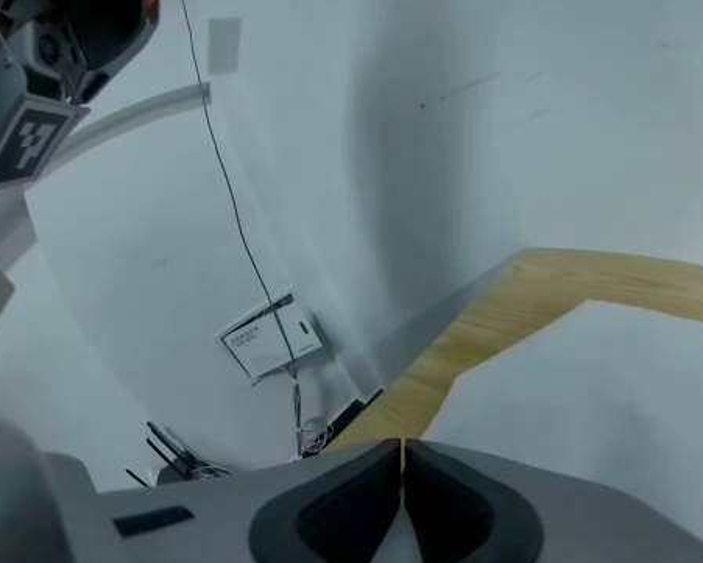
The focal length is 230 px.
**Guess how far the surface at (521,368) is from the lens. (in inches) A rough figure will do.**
5

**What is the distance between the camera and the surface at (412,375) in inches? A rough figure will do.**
6

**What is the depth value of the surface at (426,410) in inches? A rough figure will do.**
5

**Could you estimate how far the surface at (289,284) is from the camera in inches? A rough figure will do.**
35

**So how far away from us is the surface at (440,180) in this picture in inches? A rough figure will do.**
15

